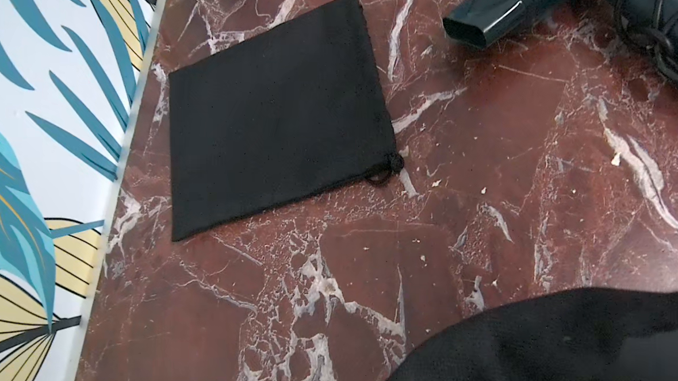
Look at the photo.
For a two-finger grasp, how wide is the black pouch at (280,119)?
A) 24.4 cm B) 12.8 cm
A
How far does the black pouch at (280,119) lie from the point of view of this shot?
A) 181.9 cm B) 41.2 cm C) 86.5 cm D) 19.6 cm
B
